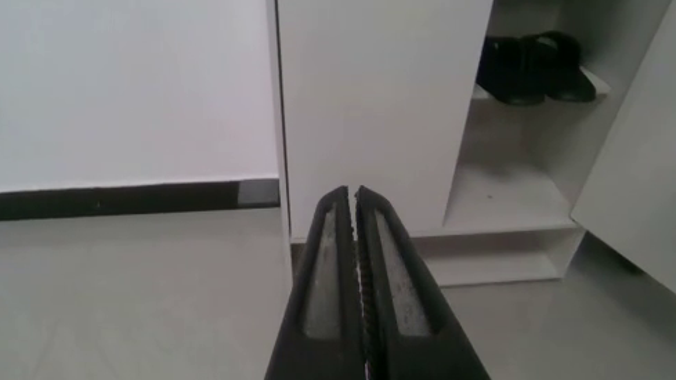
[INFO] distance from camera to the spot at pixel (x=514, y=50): 70.2 cm
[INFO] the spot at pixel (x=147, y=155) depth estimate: 82.5 cm
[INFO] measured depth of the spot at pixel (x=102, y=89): 74.3 cm
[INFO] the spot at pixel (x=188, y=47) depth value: 72.6 cm
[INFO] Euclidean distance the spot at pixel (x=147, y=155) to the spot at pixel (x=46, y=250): 25.7 cm
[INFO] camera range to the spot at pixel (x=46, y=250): 80.2 cm
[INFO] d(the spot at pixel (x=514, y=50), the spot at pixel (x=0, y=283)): 92.8 cm
